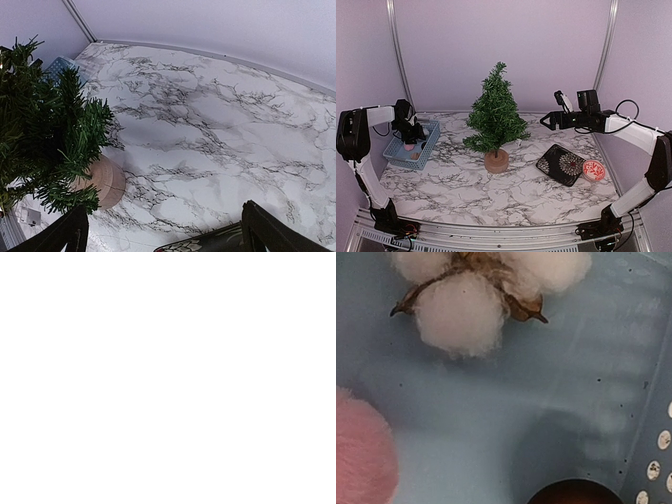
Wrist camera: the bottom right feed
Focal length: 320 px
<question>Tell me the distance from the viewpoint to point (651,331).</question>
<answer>about 14.8 centimetres</answer>
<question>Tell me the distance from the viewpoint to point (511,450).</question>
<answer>about 14.4 centimetres</answer>
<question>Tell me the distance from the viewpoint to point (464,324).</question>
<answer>about 11.8 centimetres</answer>
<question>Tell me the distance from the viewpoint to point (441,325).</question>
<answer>about 11.8 centimetres</answer>
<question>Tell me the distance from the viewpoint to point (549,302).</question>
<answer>about 14.3 centimetres</answer>
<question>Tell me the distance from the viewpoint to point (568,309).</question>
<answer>about 14.4 centimetres</answer>
